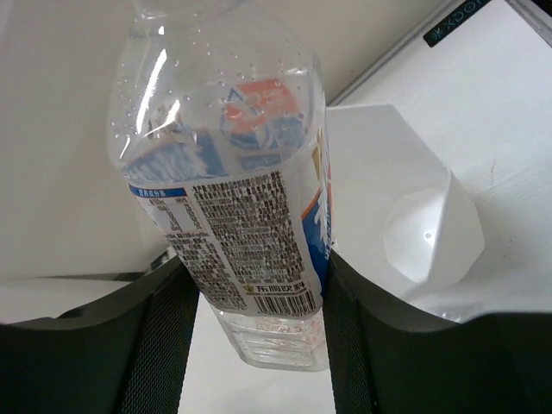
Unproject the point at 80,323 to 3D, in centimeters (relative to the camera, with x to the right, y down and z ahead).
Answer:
(-3.7, 2.1, 6.3)

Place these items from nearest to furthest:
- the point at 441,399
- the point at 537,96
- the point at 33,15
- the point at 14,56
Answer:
1. the point at 441,399
2. the point at 33,15
3. the point at 14,56
4. the point at 537,96

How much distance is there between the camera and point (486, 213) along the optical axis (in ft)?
1.61

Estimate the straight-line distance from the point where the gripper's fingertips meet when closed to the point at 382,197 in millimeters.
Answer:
450

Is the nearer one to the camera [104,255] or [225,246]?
[225,246]

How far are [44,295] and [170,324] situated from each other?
3.416 feet

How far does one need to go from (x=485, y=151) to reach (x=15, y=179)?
2.629ft

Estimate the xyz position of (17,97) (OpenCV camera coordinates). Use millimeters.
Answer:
(-373, -166, 481)

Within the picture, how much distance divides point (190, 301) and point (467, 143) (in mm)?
535

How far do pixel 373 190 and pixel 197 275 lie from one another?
46.0cm

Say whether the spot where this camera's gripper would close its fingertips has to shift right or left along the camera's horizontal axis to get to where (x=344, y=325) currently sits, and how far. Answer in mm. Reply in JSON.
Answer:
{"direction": "right", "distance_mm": 25}

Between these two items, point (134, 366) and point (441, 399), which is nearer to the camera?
point (441, 399)

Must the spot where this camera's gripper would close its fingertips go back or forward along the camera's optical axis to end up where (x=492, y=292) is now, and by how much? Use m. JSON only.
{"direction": "forward", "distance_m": 0.323}

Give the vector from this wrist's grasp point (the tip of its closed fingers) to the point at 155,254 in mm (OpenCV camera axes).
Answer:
(-375, 115, 916)

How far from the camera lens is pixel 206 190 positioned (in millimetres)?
87

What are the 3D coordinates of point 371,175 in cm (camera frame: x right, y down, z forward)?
(13.9, -5.4, 49.2)

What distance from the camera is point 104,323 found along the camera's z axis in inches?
2.57

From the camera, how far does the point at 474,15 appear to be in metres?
0.54

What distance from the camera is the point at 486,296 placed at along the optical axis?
0.48 metres

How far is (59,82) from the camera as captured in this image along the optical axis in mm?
482

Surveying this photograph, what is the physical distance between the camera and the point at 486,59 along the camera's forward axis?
1.707 feet

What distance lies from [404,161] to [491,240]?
0.18 metres

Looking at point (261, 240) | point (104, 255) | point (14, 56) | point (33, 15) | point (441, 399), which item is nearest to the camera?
point (441, 399)

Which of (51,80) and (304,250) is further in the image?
(51,80)

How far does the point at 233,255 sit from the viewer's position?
0.10 meters

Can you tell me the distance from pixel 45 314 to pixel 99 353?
1058 millimetres

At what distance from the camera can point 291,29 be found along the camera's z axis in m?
0.53
